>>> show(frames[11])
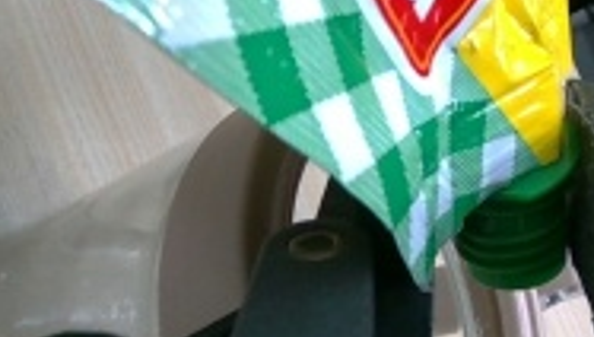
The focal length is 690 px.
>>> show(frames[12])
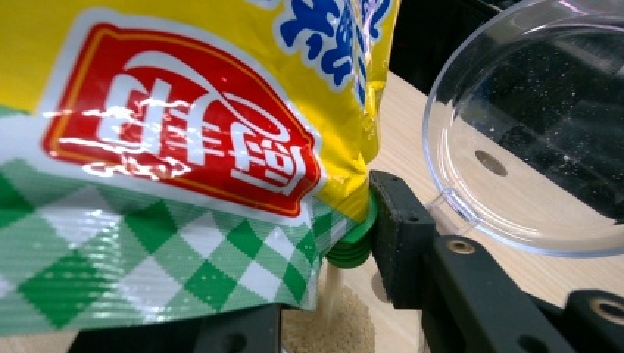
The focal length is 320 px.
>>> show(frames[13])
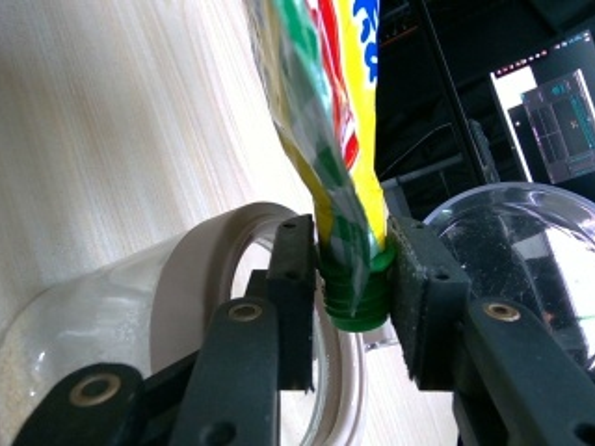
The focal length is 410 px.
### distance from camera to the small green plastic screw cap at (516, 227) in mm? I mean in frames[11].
83 millimeters.

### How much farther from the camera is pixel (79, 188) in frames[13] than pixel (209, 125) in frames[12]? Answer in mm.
121 millimeters.

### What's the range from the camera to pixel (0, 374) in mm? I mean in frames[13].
124 millimeters.

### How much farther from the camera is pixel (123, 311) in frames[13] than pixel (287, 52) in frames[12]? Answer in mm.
102 millimeters.

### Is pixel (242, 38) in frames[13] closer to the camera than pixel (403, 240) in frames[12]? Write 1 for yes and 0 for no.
0

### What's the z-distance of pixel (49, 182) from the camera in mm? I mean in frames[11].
181 millimeters.

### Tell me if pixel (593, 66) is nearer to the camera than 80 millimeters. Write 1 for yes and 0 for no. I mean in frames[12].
0

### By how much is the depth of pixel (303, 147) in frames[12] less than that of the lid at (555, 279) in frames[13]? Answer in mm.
76 millimeters.

